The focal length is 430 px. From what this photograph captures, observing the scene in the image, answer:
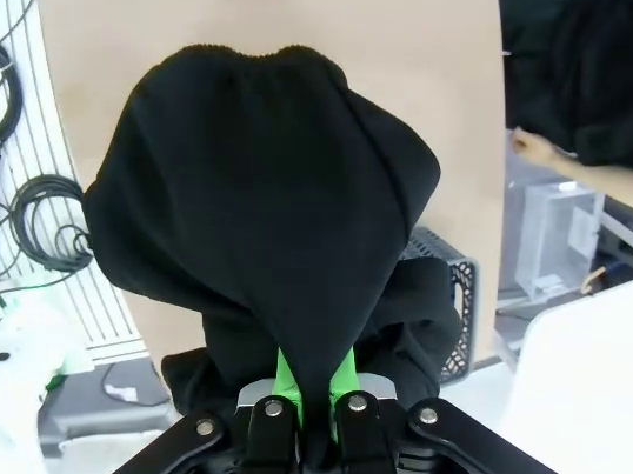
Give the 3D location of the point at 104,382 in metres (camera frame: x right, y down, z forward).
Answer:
(-0.973, 0.651, 1.710)

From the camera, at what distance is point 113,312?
0.74 m

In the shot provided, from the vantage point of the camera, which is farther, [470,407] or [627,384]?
[470,407]

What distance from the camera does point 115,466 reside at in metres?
1.54

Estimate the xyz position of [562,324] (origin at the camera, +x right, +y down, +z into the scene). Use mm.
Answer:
(527, 181, 799)

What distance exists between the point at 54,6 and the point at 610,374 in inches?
55.63

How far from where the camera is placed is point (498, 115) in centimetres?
57.0

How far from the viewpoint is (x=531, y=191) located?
5.502 ft

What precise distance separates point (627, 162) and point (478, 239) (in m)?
0.28

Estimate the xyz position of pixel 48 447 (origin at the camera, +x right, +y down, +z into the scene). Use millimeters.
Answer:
(-1370, 1042, 1681)

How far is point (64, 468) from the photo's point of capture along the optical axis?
5.066 ft

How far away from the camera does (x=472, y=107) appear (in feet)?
1.83

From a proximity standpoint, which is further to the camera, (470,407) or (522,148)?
(470,407)

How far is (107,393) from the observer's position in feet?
5.71

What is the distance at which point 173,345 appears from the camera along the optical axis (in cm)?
62.4

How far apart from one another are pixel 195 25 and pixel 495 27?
0.40 meters

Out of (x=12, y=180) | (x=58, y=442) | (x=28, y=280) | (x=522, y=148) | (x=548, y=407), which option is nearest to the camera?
(x=12, y=180)

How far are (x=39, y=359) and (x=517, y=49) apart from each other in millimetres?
992

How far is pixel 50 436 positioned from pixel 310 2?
2.31 metres

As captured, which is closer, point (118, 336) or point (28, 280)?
point (28, 280)

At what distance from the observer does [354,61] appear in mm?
506

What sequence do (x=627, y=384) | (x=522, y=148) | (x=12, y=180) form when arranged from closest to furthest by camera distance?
(x=12, y=180) → (x=522, y=148) → (x=627, y=384)

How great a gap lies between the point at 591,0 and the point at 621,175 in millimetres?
292
